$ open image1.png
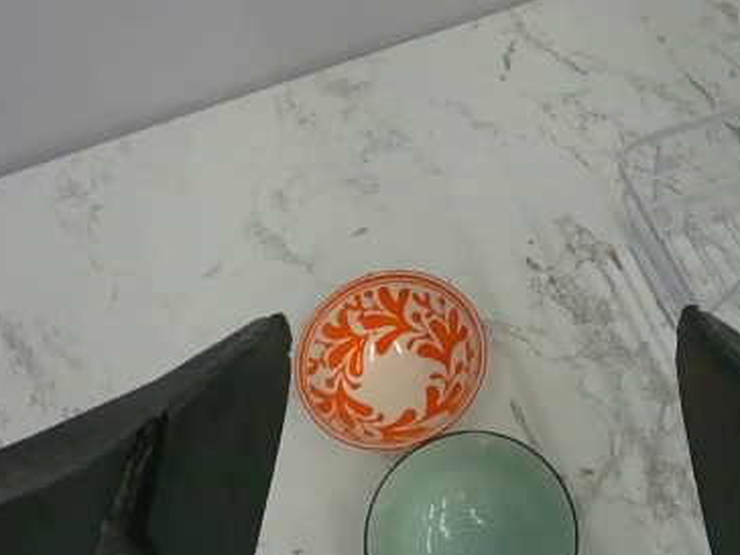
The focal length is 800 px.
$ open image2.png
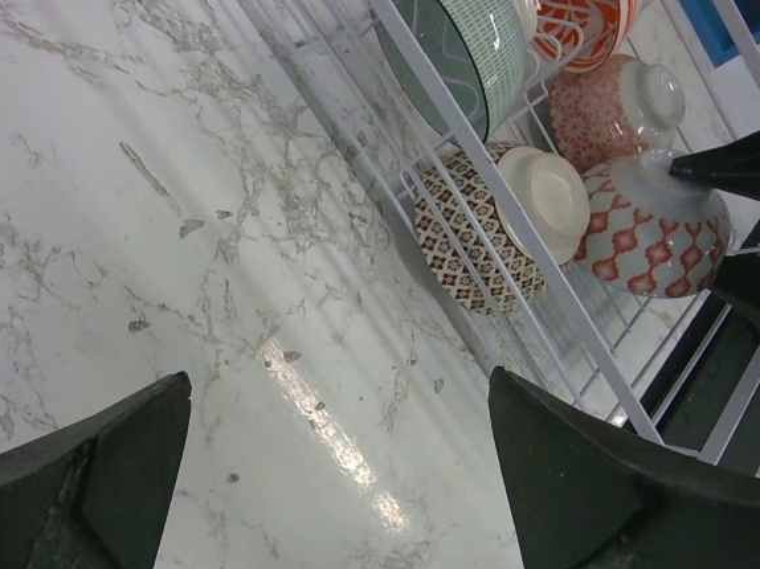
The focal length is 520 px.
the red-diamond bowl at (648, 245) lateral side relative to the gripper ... right
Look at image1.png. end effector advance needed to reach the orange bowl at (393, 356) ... 19 cm
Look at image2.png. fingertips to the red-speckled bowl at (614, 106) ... 35 cm
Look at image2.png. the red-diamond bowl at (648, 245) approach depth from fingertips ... 16 cm
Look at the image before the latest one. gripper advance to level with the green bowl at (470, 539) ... 7 cm
